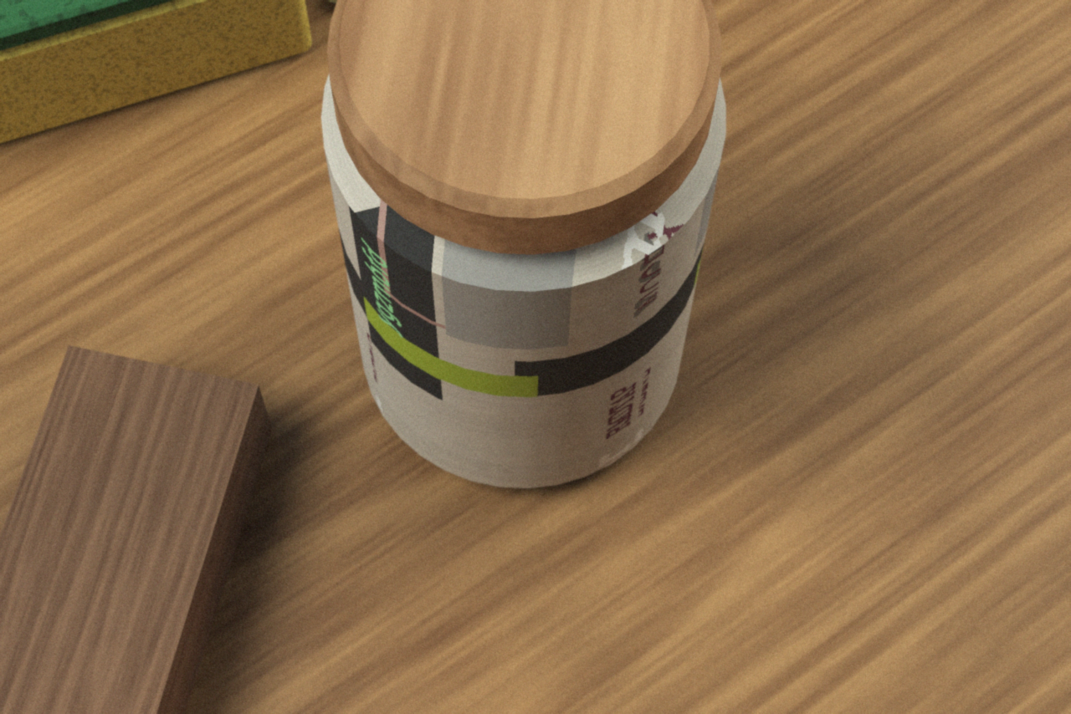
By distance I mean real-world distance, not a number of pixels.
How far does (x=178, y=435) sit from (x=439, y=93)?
103 millimetres

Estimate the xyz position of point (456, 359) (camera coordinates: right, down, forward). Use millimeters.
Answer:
(-13, 0, 302)

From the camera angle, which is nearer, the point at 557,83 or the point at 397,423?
the point at 557,83

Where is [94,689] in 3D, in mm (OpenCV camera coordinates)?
(-77, 58, 318)

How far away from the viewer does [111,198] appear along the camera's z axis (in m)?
0.383

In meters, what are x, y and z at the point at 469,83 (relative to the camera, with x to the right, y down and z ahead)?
(-0.010, -0.040, 0.266)

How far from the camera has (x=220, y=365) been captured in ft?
1.205

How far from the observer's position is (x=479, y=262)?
0.274 metres

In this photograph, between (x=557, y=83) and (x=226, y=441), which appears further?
(x=226, y=441)

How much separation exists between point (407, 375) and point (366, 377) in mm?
39

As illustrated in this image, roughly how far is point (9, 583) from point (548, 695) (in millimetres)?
100

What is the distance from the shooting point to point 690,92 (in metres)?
0.266

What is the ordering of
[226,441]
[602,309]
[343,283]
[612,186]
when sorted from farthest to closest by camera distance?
1. [343,283]
2. [226,441]
3. [602,309]
4. [612,186]

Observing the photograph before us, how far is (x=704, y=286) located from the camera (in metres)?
0.376

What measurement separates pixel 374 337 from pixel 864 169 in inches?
4.90

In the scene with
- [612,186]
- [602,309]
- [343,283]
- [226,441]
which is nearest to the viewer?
[612,186]

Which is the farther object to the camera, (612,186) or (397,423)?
(397,423)

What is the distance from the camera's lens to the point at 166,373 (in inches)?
13.51

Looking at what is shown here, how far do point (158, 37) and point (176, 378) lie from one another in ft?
0.252

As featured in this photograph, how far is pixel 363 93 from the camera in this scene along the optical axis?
0.871 ft

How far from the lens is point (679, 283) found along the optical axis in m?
0.302

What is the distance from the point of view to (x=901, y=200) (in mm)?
385

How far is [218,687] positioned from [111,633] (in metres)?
0.027
